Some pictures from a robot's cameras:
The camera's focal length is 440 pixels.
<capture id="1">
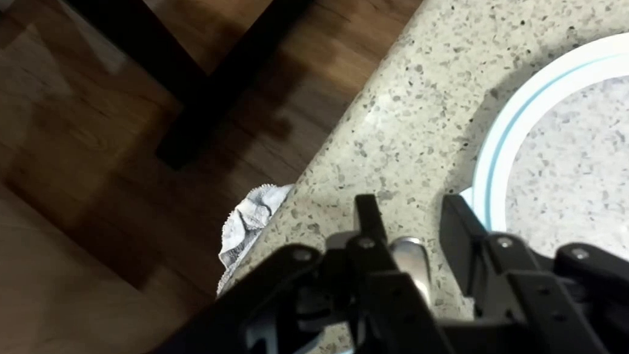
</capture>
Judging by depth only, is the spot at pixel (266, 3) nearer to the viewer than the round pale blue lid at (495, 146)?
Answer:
no
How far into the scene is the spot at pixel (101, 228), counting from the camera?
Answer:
approximately 118 cm
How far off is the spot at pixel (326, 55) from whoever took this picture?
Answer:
approximately 121 cm
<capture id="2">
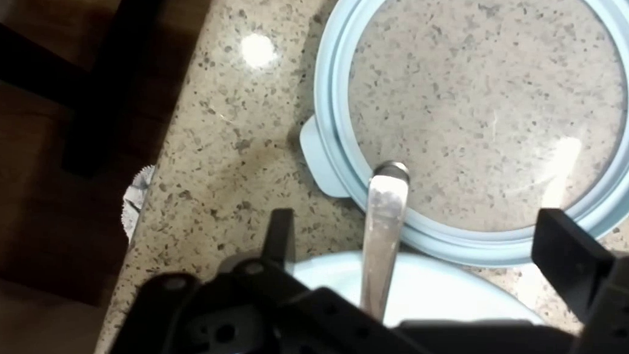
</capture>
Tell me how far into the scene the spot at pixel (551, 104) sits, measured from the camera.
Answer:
approximately 24 cm
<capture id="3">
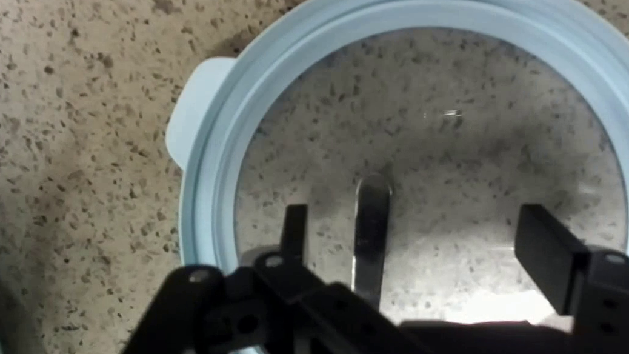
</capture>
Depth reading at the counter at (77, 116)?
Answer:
approximately 19 cm
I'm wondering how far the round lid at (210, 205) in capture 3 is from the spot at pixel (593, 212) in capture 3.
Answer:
approximately 15 cm
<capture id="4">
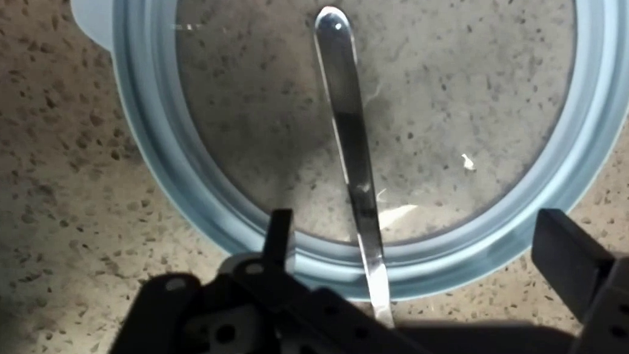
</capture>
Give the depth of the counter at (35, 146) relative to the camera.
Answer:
approximately 16 cm
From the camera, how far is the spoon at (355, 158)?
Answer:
approximately 18 cm
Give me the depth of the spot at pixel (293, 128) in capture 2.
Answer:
approximately 25 cm
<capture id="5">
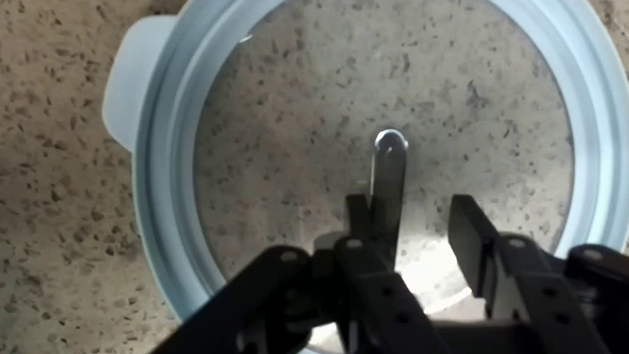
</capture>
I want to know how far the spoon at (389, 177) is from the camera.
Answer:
approximately 17 cm
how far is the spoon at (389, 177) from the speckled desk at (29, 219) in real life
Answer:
approximately 13 cm
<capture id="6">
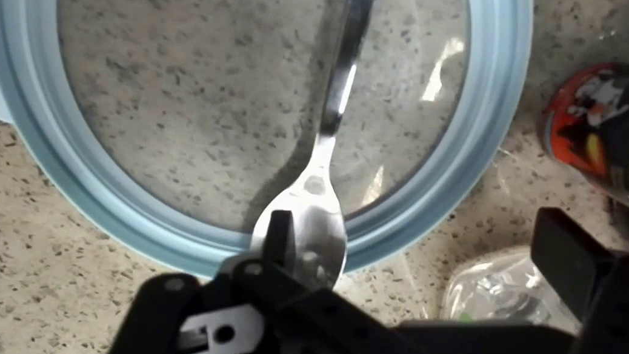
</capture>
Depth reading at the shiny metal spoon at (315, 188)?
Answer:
approximately 18 cm
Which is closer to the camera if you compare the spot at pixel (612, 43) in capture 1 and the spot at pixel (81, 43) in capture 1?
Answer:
the spot at pixel (612, 43) in capture 1
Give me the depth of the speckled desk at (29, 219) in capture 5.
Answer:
approximately 16 cm
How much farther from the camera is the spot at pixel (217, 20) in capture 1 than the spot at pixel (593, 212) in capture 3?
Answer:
115 cm
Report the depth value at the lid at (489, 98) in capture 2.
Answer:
approximately 24 cm
